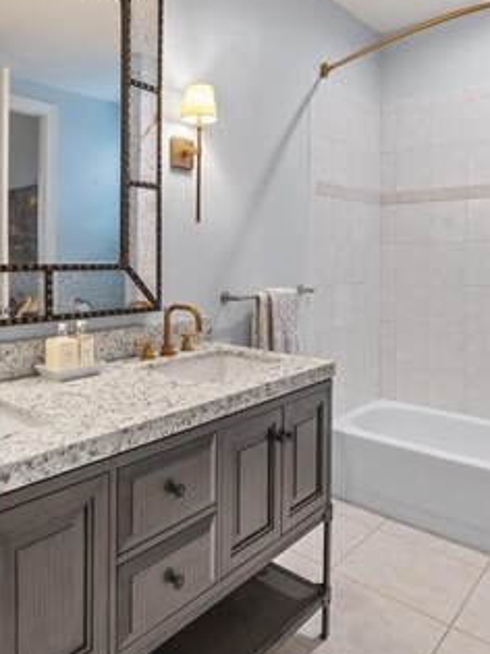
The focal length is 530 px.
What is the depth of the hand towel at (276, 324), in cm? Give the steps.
Opposite edges: (276, 287), (276, 351)
Actual size ≈ 28.8 cm
Size in pixels = 351 - 287 = 64 px
Distance = focal length · actual size / size in pixels = 530 · 28.8 / 64 = 238.5 cm
